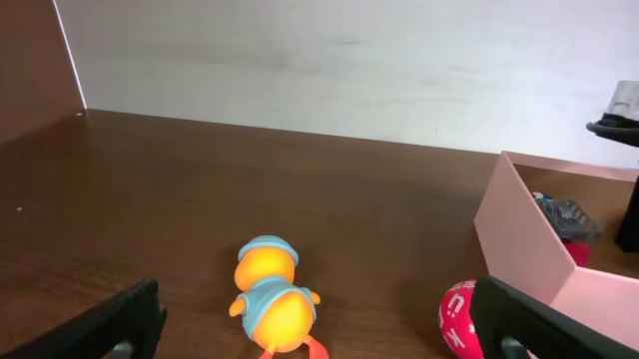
What's nearer the camera in this picture, pixel x=381, y=284 or pixel x=84, y=60?
It's pixel x=381, y=284.
Say the depth of the pale wall at x=348, y=60. Use mm.
About 595 millimeters from the camera.
Is pixel x=147, y=61 out past 1000 millimeters from the camera?
Nope
